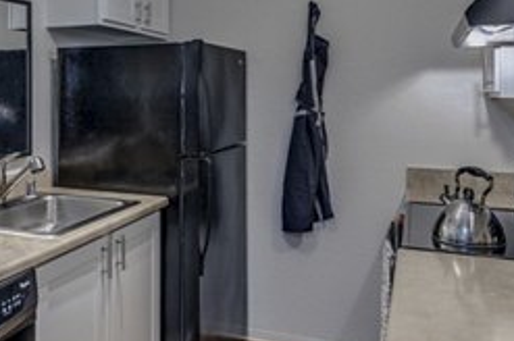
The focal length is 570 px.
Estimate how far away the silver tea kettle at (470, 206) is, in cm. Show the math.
Opposite edges: (468, 166), (468, 254)
True span ~ 28.4 cm
Span in the image = 254 - 166 = 88 px
Distance from the camera = focal length * true span / span in the image = 570 * 28.4 / 88 = 184.0 cm
